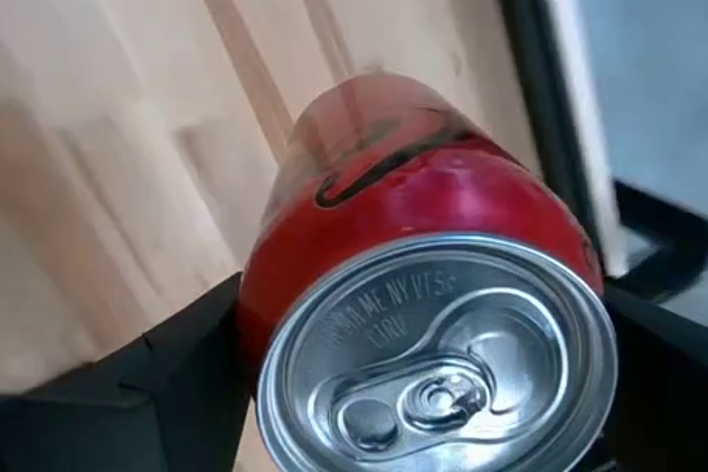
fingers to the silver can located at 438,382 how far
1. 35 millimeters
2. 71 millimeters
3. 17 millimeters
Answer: 1
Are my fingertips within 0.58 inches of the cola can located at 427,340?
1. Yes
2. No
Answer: 2
